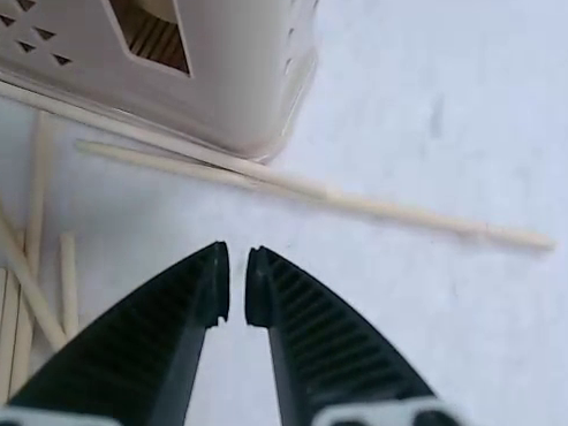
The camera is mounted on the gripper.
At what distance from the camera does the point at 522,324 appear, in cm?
Somewhere near 20.0 cm.
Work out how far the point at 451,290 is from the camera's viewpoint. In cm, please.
It's about 20.3 cm away.
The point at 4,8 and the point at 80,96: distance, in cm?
Looks like 4.9 cm.
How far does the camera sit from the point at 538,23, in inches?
It's about 9.7 in away.
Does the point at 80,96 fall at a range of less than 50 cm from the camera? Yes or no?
Yes.
